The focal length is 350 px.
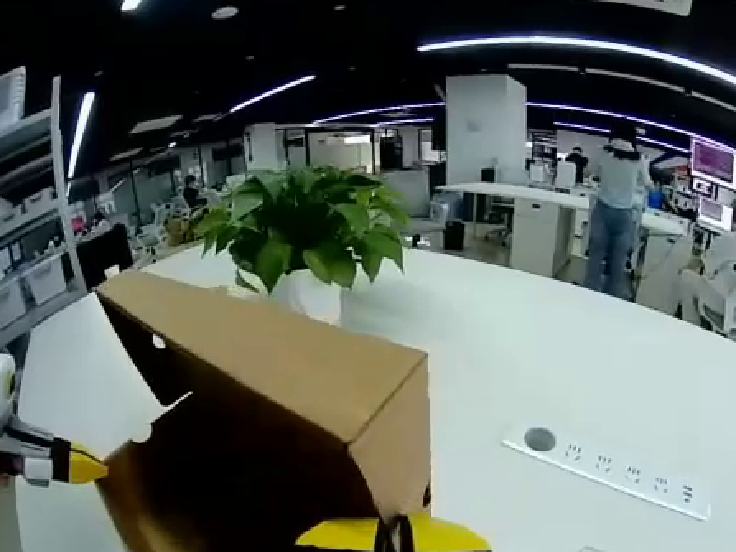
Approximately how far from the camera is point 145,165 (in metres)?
5.27

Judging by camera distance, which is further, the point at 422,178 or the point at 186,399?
the point at 422,178

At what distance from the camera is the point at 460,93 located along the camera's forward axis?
4.88 metres

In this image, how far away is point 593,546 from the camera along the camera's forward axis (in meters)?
0.20

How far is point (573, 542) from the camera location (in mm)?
206

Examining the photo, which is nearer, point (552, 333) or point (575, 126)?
point (552, 333)

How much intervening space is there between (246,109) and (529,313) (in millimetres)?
6733

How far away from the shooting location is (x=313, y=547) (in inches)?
2.71

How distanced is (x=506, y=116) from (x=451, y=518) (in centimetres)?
551.6

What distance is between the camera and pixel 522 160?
4.84 m

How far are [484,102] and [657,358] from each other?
5.30 meters

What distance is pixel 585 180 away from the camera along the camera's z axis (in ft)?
15.47

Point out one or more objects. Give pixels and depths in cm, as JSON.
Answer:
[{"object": "power strip", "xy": [614, 465], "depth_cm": 28.1}, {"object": "lid", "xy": [295, 388], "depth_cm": 8.6}]

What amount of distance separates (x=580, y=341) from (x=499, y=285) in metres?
0.29

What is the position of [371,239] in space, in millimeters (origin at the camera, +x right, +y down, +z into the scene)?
(5, -58, 557)

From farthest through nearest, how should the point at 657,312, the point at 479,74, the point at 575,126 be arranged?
the point at 575,126 > the point at 479,74 > the point at 657,312

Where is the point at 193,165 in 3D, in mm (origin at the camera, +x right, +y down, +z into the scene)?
(-3256, -2231, 5771)

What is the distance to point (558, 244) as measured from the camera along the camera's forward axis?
9.223 feet
